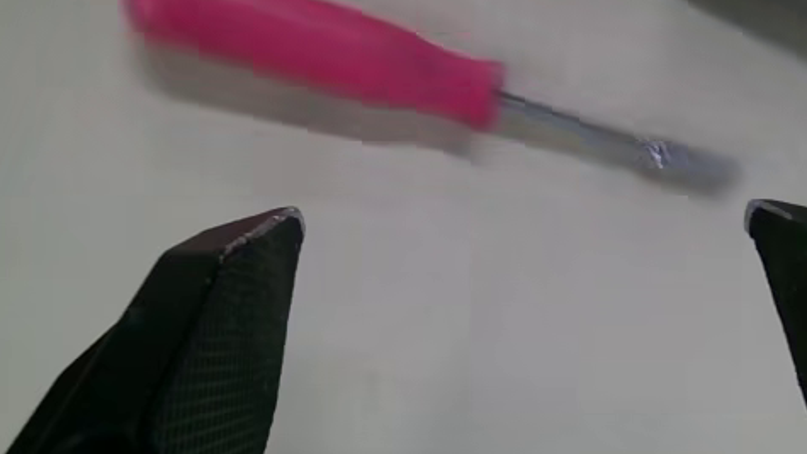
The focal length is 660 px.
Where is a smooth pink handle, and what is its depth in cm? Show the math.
Pixel: (189, 2)
Opposite edges: (300, 82), (324, 2)
Apparent size = sqrt((324 - 300)^2 + (82 - 2)^2) = 84 px
Physical size ≈ 1.9 cm
Distance = focal length * physical size / apparent size = 660 * 1.9 / 84 = 14.9 cm
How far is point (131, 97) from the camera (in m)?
0.15
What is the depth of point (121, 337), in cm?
6.2
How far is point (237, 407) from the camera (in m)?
0.07
